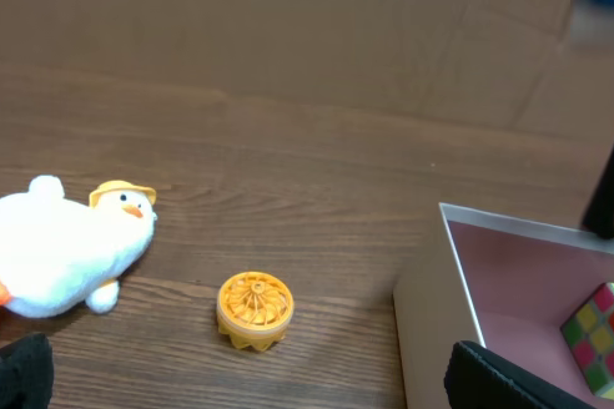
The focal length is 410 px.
**Question:** Want the box at x=504, y=273 closer to the image centre? Push it from which side, left or right?
Options: right | left
**Answer:** right

**Question:** Pushing it toward the image centre, which direction does the white plush duck go: right or left?
Options: left | right
**Answer:** right

**Question:** Pushing the white plush duck leftward: does that bring it nearer the image centre?
Options: yes | no
**Answer:** no

